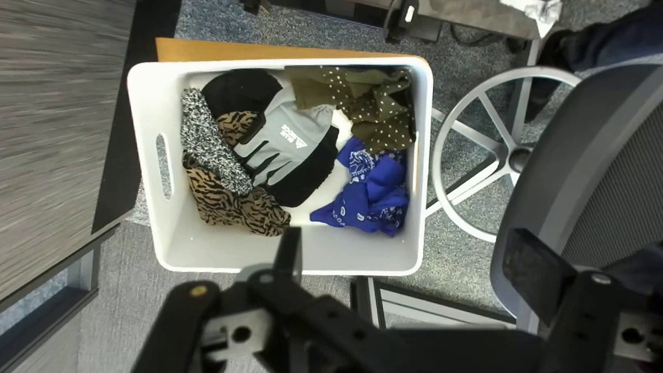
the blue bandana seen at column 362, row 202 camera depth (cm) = 61
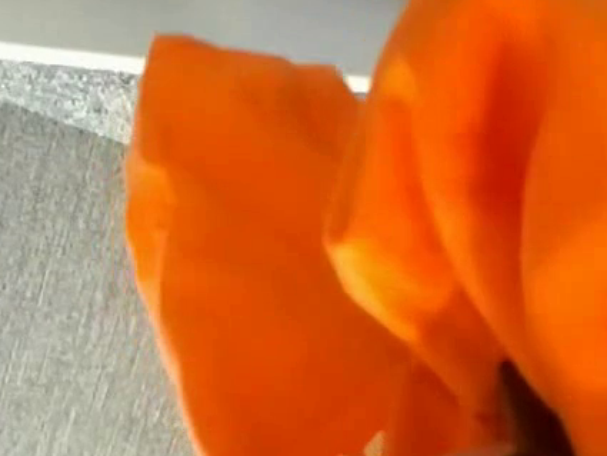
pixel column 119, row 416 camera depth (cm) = 155
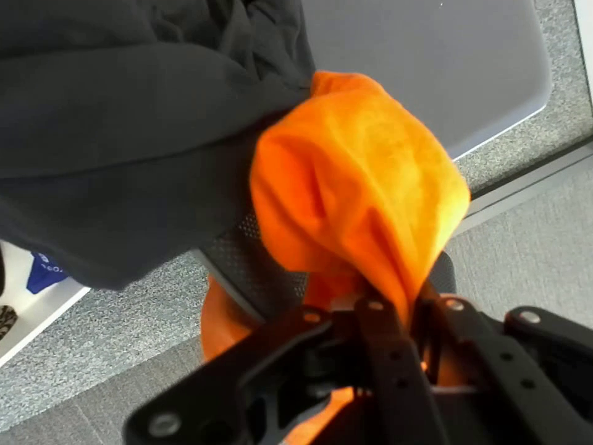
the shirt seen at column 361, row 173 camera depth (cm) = 14
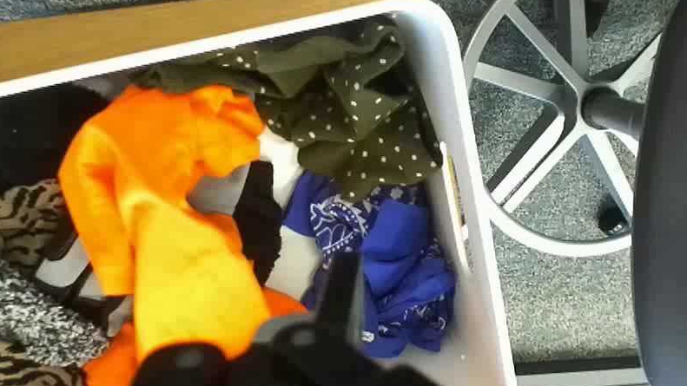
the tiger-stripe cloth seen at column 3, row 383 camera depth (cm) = 48
